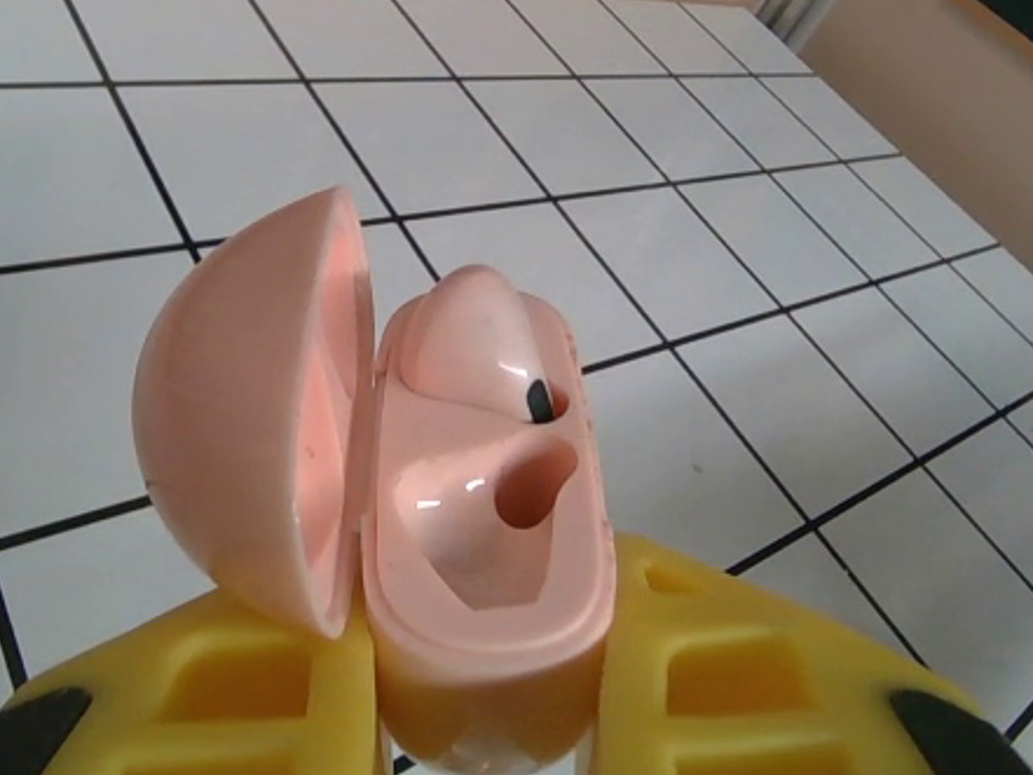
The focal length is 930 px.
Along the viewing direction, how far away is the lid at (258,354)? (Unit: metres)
0.070 m
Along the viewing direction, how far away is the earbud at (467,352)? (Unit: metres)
0.086 m
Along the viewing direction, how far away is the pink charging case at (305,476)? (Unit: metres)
0.065 m
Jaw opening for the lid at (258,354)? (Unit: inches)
0.8 in
